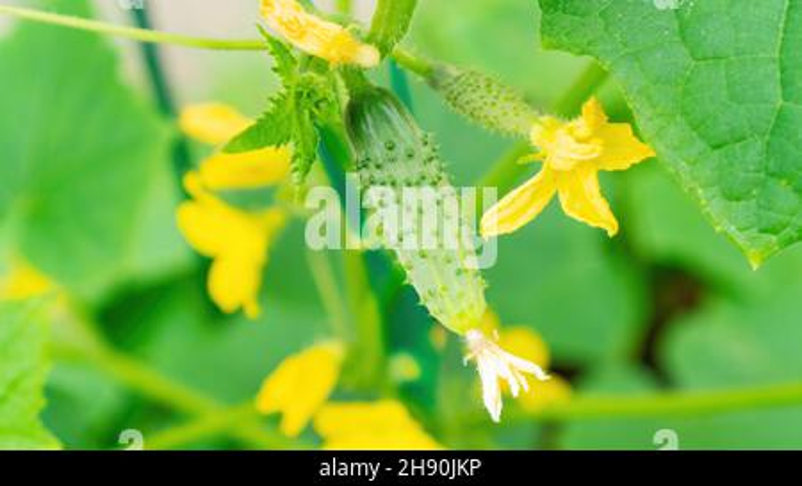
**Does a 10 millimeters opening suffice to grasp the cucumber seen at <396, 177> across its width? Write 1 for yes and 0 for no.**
0

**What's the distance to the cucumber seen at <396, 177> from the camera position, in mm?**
540 millimeters

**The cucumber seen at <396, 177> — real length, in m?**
0.072 meters

